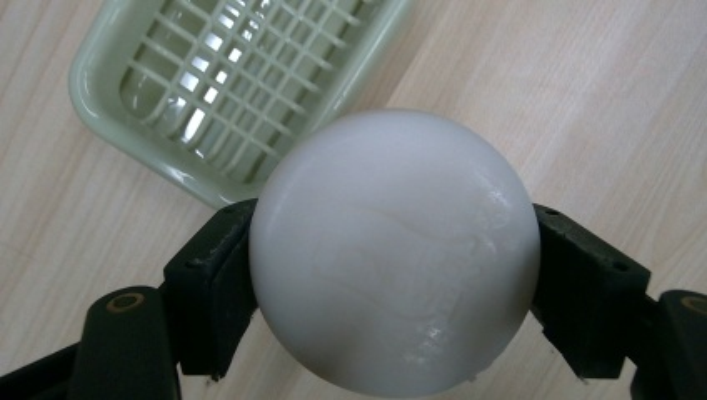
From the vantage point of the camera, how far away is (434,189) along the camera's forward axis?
0.072 m

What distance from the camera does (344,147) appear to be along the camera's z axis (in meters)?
0.074

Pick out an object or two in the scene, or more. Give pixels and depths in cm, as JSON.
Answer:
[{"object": "counter", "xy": [601, 109], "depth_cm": 15.7}, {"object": "pale green plastic tray", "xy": [125, 125], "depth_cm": 12.5}, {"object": "white ball", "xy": [392, 250], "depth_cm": 7.2}]

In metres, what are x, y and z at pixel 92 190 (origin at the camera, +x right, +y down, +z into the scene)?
(-0.115, -0.004, 0.158)

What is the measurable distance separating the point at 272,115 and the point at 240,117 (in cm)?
1.3

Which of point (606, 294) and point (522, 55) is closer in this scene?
point (606, 294)

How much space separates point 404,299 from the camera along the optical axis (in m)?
0.073

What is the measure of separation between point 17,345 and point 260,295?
16.5 centimetres

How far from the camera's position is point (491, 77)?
0.155m

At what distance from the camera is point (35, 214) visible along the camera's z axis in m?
0.158

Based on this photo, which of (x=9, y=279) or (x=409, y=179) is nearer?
(x=409, y=179)

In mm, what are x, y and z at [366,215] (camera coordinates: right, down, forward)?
(2, 3, 72)

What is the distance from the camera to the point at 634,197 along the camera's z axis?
161 mm

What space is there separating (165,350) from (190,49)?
0.128 metres

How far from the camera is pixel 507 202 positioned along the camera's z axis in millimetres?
74

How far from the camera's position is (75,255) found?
0.160m

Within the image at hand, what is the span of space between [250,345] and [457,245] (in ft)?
0.425

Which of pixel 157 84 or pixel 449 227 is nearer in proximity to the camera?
pixel 449 227
